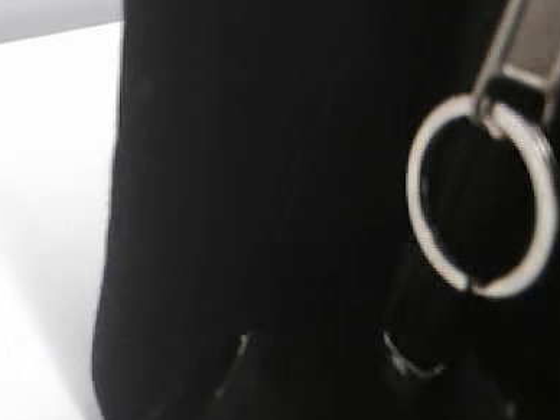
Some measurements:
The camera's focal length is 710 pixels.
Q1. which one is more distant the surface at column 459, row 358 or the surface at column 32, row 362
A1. surface at column 32, row 362

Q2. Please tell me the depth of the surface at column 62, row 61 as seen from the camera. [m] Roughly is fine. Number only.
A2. 0.34

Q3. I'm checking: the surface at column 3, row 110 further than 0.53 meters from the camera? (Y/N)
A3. N

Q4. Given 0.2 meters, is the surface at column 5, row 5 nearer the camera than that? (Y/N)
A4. N

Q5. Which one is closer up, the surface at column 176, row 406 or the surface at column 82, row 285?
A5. surface at column 176, row 406

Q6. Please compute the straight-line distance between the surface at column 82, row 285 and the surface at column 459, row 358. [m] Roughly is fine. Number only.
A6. 0.16

